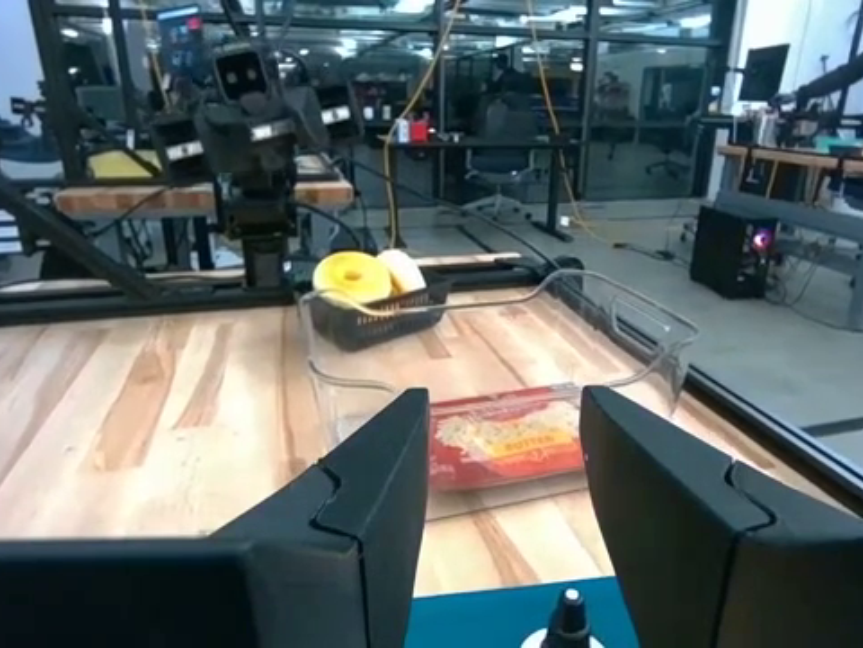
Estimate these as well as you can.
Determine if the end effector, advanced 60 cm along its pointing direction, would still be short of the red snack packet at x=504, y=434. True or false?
false
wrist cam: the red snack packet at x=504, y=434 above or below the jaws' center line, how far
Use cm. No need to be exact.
16 down
